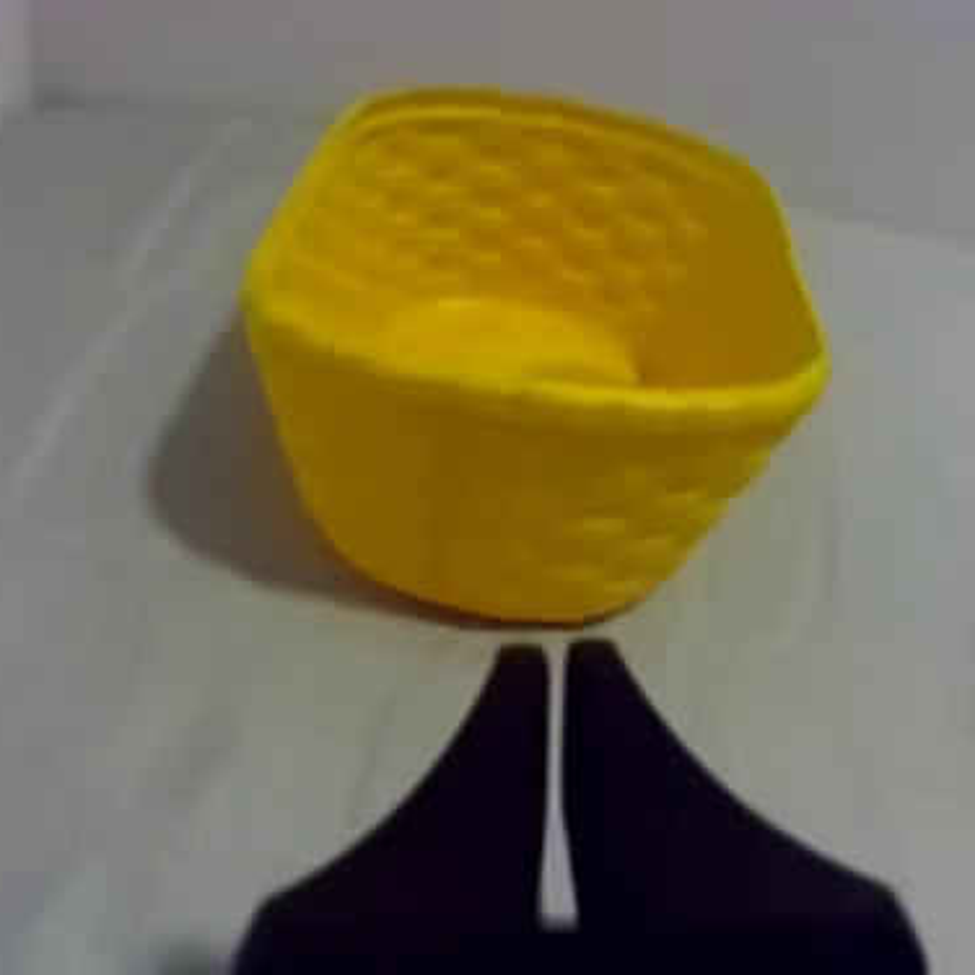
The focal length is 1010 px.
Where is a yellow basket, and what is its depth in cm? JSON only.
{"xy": [532, 320], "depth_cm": 48.3}
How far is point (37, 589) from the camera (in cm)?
34.2
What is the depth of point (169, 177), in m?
0.608
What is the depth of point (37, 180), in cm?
58.2
